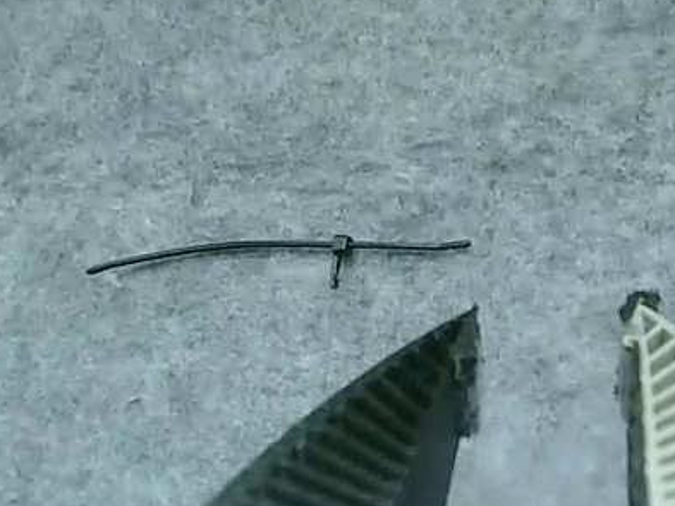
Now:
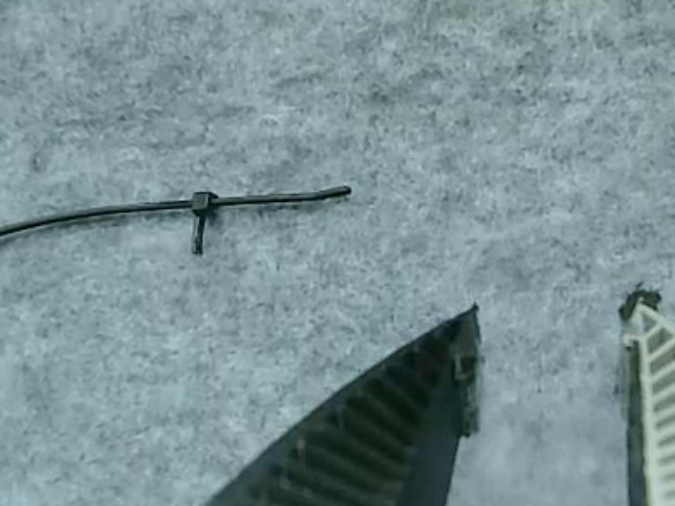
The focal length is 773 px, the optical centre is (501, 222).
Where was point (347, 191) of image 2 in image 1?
[468, 244]
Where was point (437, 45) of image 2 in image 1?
[551, 125]
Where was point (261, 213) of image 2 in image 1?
[390, 257]
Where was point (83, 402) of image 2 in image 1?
[220, 407]
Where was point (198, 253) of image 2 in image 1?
[334, 286]
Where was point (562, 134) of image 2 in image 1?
[655, 210]
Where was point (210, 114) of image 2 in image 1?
[350, 168]
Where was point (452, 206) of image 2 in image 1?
[557, 264]
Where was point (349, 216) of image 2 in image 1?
[466, 266]
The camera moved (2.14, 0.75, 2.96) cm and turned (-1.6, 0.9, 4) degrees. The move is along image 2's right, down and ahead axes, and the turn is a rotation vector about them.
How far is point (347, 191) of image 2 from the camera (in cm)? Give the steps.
Match in image 1: (468, 244)
Lens distortion: small
Without the rotation = (468, 244) rotated by (1.6, -0.9, -4) degrees = (457, 225)
Shift in x = 457 - 347 = 110 px
Pixels from centre = 457 - 501 = -44 px
Depth = (focal length * move right - pixels from centre * move ahead) / shift = (773 * 2.14 - (-44) * 2.96) / 110 = (1654.22 - (-130.24)) / 110 = 1784.46 / 110 = 16.2 cm
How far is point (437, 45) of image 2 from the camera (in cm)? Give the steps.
Match in image 1: (551, 125)
Lens distortion: small
Without the rotation = (551, 125) rotated by (1.6, -0.9, -4) degrees = (531, 100)
Shift in x = 531 - 437 = 94 px
Pixels from centre = 531 - 501 = 30 px
Depth = (focal length * move right - pixels from centre * move ahead) / shift = (773 * 2.14 - 30 * 2.96) / 94 = (1654.22 - 88.8) / 94 = 1565.42 / 94 = 16.7 cm
